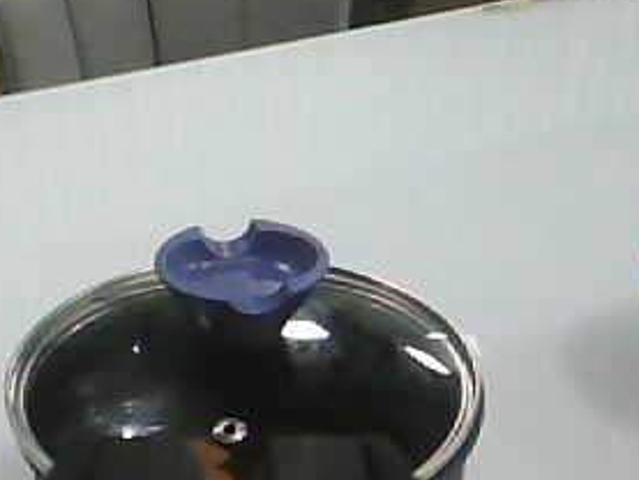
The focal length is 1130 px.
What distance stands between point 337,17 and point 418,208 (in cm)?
75.6

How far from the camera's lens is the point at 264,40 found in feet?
4.867

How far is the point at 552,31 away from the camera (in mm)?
1077

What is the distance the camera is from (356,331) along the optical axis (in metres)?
0.443

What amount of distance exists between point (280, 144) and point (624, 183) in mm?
243

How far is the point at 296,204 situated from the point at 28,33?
2.168 feet

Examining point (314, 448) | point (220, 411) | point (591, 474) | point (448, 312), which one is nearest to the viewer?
point (314, 448)

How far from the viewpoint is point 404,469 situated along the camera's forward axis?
10.7 centimetres

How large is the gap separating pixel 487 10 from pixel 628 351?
0.615 metres

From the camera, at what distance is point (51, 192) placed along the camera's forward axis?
76.3cm

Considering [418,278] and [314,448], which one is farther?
[418,278]

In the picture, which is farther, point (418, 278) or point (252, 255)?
point (418, 278)

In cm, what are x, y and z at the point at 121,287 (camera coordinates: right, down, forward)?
(-8.3, 2.0, 46.9)

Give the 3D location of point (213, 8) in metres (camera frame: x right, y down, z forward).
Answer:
(-0.139, -0.303, 1.472)

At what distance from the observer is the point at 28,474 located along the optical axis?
0.498m

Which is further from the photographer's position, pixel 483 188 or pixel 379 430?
pixel 483 188

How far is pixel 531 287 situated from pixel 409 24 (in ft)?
1.666

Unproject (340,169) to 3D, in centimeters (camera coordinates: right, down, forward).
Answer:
(1.4, -5.0, 80.1)

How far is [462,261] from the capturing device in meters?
0.681

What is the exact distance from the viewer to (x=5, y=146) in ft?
2.740

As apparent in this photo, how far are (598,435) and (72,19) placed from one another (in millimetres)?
1019

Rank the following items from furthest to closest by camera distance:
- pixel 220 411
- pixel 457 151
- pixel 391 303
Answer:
pixel 457 151 > pixel 391 303 > pixel 220 411

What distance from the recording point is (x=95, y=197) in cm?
75.7
